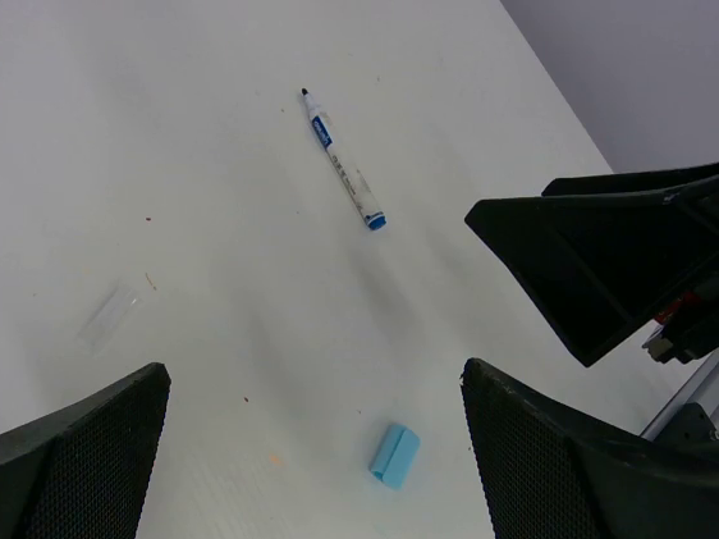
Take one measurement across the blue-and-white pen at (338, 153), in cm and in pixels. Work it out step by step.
Actual span: about 14.0 cm
Endpoints: (303, 88), (378, 226)
Apparent span = sqrt((378 - 303)^2 + (226 - 88)^2) = 157 px
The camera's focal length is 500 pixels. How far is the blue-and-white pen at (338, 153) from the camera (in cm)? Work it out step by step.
Distance from the camera = focal length * actual span / apparent span = 500 * 14.0 / 157 = 44.6 cm
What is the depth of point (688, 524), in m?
0.058
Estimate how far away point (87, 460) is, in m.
0.099
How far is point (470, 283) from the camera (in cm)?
44.4
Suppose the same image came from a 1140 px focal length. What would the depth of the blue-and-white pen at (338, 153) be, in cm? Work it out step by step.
Distance from the camera = focal length * actual span / apparent span = 1140 * 14.0 / 157 = 101.7 cm
